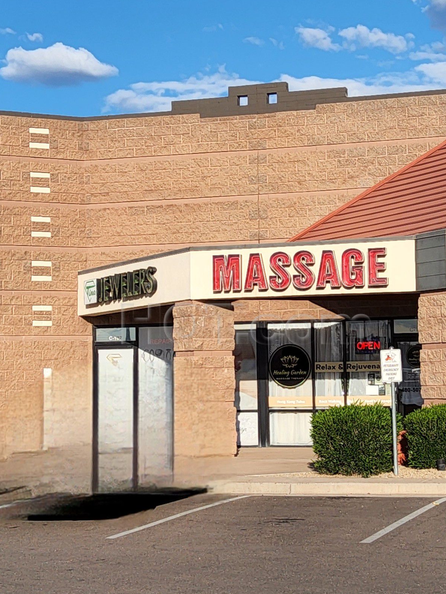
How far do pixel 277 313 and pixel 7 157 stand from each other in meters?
7.57

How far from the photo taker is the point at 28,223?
25.3 meters

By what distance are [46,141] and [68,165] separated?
31.0 inches

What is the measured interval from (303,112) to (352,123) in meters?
1.19

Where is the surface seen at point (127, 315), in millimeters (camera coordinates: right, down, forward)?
(-2342, 457, 25520)

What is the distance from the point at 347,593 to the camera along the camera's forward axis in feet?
29.7

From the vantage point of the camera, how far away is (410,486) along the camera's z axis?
52.3ft

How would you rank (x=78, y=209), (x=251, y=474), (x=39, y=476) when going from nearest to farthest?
(x=251, y=474)
(x=39, y=476)
(x=78, y=209)

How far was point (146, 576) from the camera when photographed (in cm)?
1024

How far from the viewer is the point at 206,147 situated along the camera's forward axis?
24981 mm

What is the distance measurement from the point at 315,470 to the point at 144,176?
9933 mm

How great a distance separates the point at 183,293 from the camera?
21203mm

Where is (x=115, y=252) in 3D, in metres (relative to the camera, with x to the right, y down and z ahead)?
(-2.63, -1.09, 25.44)

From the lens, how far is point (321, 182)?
952 inches

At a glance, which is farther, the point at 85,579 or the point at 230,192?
the point at 230,192

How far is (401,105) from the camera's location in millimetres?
23941

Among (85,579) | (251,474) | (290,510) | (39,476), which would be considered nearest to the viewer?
(85,579)

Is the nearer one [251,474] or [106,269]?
[251,474]

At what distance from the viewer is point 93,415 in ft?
81.5

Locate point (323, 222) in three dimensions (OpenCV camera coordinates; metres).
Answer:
(2.29, -1.69, 23.70)

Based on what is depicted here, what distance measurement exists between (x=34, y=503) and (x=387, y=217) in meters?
9.34

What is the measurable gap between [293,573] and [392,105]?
630 inches

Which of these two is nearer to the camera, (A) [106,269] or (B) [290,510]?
(B) [290,510]
